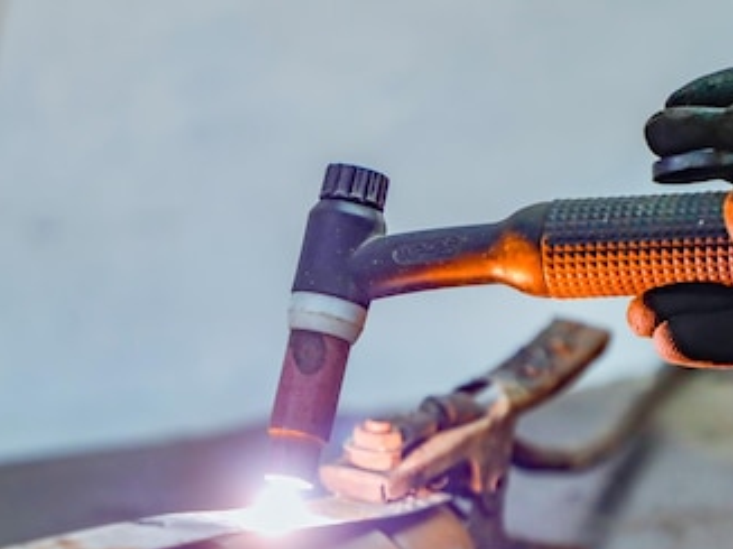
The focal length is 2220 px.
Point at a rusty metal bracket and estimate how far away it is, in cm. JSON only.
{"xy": [469, 442], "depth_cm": 78.7}
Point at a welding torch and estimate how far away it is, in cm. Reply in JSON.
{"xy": [572, 252], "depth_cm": 62.7}
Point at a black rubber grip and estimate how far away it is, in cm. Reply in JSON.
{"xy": [678, 243], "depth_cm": 61.8}
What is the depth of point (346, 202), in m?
0.673
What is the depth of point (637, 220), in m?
0.619
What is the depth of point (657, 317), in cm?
65.9
